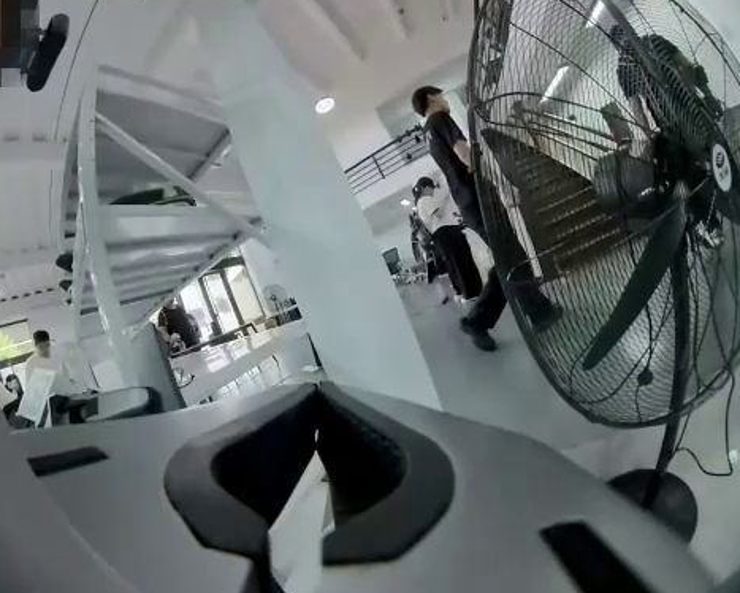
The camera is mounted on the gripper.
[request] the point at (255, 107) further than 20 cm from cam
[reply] yes
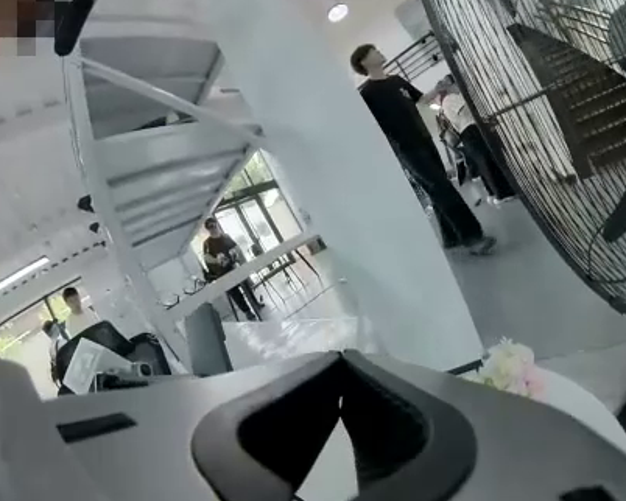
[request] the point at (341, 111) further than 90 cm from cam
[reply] no
